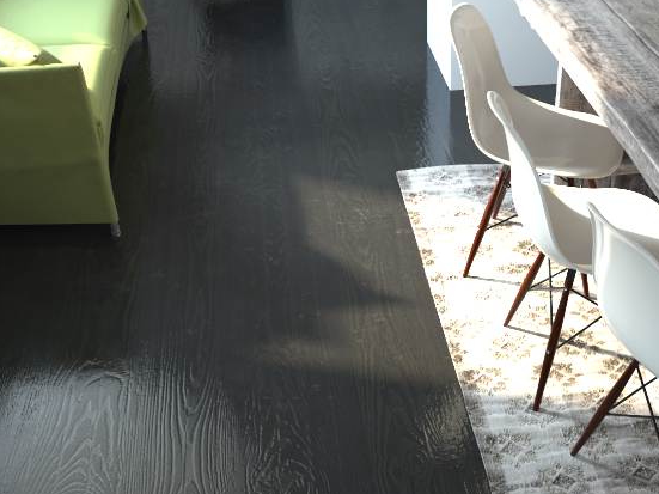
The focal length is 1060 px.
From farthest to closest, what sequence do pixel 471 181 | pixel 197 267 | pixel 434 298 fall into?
pixel 471 181
pixel 197 267
pixel 434 298

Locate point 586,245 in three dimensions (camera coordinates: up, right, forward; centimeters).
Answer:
(0, 66, 270)

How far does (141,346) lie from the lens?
3105 mm

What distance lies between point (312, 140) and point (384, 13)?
1542mm

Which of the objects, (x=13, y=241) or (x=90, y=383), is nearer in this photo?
(x=90, y=383)

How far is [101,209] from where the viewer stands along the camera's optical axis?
3607 mm

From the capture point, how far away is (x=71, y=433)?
9.17ft

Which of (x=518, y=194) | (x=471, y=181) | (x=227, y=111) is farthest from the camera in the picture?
(x=227, y=111)

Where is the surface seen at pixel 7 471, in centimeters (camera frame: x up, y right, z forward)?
(-55, -79, 269)

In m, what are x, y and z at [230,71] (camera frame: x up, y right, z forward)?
(0.80, -0.45, 4.90)

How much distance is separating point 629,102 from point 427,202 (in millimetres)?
1287

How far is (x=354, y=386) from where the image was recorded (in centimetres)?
289

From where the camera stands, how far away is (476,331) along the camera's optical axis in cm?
308

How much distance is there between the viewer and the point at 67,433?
2797 millimetres

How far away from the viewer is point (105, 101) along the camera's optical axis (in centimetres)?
367

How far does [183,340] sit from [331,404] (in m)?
0.54

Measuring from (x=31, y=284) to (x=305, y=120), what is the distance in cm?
144

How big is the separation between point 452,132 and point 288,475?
2022 millimetres

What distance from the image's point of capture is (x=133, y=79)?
4.85 m

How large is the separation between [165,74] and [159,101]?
11.8 inches

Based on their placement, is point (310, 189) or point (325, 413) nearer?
point (325, 413)

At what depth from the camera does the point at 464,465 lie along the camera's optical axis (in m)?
2.61

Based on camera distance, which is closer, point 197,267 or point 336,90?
point 197,267
